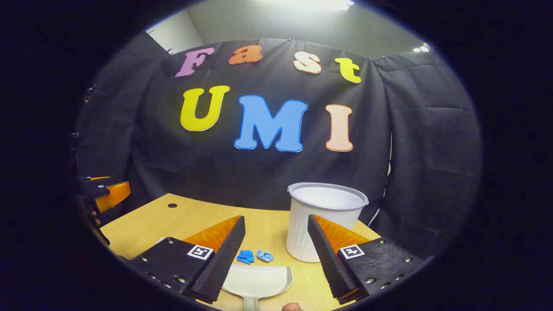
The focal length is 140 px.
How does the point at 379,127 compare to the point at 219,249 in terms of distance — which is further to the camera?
the point at 379,127

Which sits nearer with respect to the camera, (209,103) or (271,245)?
(271,245)

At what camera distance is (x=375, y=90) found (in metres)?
0.632

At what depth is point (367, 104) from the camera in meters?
0.657

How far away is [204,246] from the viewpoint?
73mm

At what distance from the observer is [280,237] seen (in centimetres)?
44.2

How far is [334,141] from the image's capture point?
671 millimetres

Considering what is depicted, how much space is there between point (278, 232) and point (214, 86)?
0.839 meters

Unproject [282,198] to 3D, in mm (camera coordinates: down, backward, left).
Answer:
(232, -688, -27)

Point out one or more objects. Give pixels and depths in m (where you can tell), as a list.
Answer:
- white garbage bin (323, 212): 0.263 m
- bench (142, 224)
- dustpan (257, 280)

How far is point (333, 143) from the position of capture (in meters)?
0.672

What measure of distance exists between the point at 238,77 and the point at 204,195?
2.419 ft

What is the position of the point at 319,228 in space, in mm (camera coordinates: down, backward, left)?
(75, -112, -40)

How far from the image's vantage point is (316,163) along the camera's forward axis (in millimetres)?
678

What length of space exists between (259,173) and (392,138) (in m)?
0.848

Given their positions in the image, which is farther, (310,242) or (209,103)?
(209,103)

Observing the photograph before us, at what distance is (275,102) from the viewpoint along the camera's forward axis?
629 millimetres

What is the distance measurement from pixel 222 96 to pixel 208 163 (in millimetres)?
395
